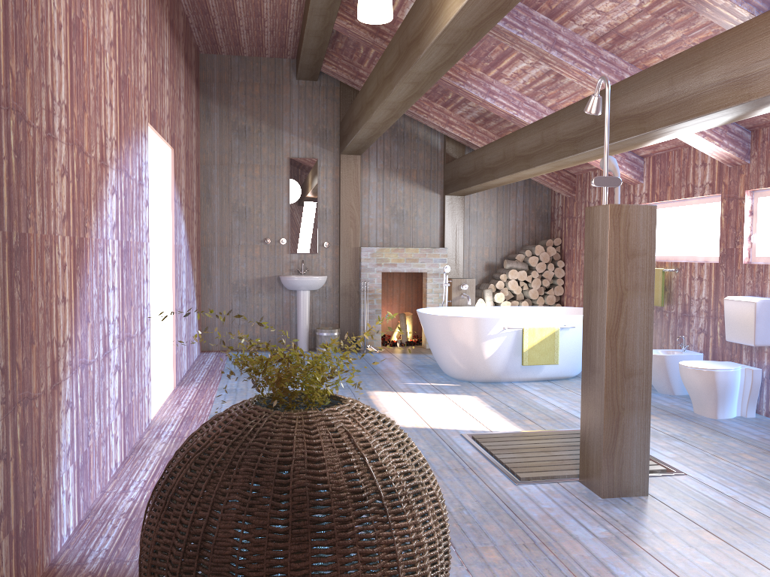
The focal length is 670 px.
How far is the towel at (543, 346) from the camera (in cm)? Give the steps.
Endpoints: (540, 327), (540, 365)
Actual span ≈ 35.0 cm
Span in pixels = 365 − 327 = 38 px
Distance from the camera = focal length × actual span ÷ span in pixels = 670 × 35.0 ÷ 38 = 617.1 cm
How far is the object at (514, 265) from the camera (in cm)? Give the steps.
Endpoints: (503, 263), (528, 267)
Actual span ≈ 32.5 cm
Span in pixels = √((528 − 503)² + (267 − 263)²) = 25 px
Distance from the camera = focal length × actual span ÷ span in pixels = 670 × 32.5 ÷ 25 = 871.0 cm
